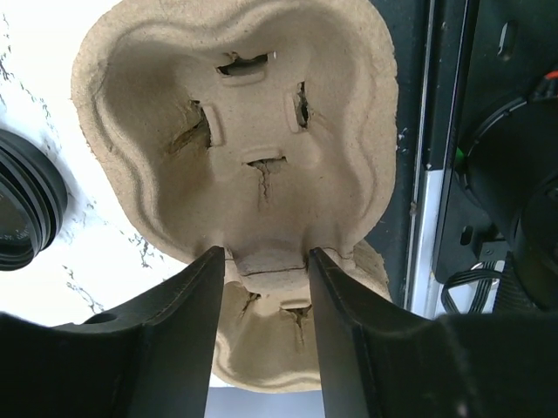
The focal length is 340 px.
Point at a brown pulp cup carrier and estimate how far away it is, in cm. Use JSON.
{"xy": [236, 131], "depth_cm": 15.6}
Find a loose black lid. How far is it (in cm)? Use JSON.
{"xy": [22, 210], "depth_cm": 18.0}
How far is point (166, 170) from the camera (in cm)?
13.5
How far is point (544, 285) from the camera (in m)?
0.09
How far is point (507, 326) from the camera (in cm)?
3.3
